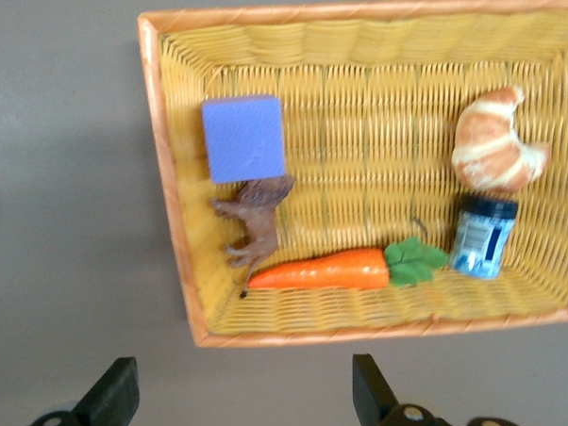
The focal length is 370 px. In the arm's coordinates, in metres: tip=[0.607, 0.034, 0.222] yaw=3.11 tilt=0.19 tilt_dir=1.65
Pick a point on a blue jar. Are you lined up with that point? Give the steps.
Blue jar: pixel (486, 223)
Spot straight below the gripper: (252, 229)
Gap right in the image: about 0.220 m
Gap up in the image: about 0.003 m
Image right, in the arm's axes = (cos(yaw), sin(yaw)) = (cos(3.11), sin(3.11)) = (-1.000, 0.032)
Image up, in the arm's axes = (-sin(yaw), cos(yaw)) = (-0.032, -1.000)
Move = gap right * image right + gap up * image up = 0.220 * (-1.000, 0.032) + 0.003 * (-0.032, -1.000) = (-0.220, 0.004) m
Target = tip + move = (0.607, 0.034) + (-0.220, 0.004) = (0.387, 0.038) m
Distance to move = sqrt((-0.220)^2 + 0.004^2) = 0.220 m
Lined up (within 0.02 m)? 0.220 >= 0.02, so no
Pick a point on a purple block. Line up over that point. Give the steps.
Purple block: pixel (242, 126)
Spot straight below the gripper: (252, 229)
Gap right in the image: about -0.005 m
Gap up in the image: about 0.095 m
Image right, in the arm's axes = (cos(yaw), sin(yaw)) = (cos(3.11), sin(3.11)) = (-1.000, 0.032)
Image up, in the arm's axes = (-sin(yaw), cos(yaw)) = (-0.032, -1.000)
Move = gap right * image right + gap up * image up = -0.005 * (-1.000, 0.032) + 0.095 * (-0.032, -1.000) = (0.002, -0.095) m
Target = tip + move = (0.607, 0.034) + (0.002, -0.095) = (0.609, -0.061) m
Distance to move = sqrt(0.002^2 + (-0.095)^2) = 0.095 m
Already lined up (within 0.02 m)? 0.095 >= 0.02, so no
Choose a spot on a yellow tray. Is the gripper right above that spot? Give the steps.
Yellow tray: pixel (375, 79)
Spot straight below the gripper: (252, 229)
Gap right in the image: about 0.116 m
Gap up in the image: about 0.134 m
Image right, in the arm's axes = (cos(yaw), sin(yaw)) = (cos(3.11), sin(3.11)) = (-1.000, 0.032)
Image up, in the arm's axes = (-sin(yaw), cos(yaw)) = (-0.032, -1.000)
Move = gap right * image right + gap up * image up = 0.116 * (-1.000, 0.032) + 0.134 * (-0.032, -1.000) = (-0.120, -0.130) m
Target = tip + move = (0.607, 0.034) + (-0.120, -0.130) = (0.487, -0.096) m
Distance to move = sqrt((-0.120)^2 + (-0.130)^2) = 0.177 m
Lined up (within 0.02 m)? 0.177 >= 0.02, so no
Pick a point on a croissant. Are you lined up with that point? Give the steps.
Croissant: pixel (492, 160)
Spot straight below the gripper: (252, 229)
Gap right in the image: about 0.213 m
Gap up in the image: about 0.063 m
Image right, in the arm's axes = (cos(yaw), sin(yaw)) = (cos(3.11), sin(3.11)) = (-1.000, 0.032)
Image up, in the arm's axes = (-sin(yaw), cos(yaw)) = (-0.032, -1.000)
Move = gap right * image right + gap up * image up = 0.213 * (-1.000, 0.032) + 0.063 * (-0.032, -1.000) = (-0.215, -0.056) m
Target = tip + move = (0.607, 0.034) + (-0.215, -0.056) = (0.392, -0.022) m
Distance to move = sqrt((-0.215)^2 + (-0.056)^2) = 0.222 m
Lined up (within 0.02 m)? 0.222 >= 0.02, so no
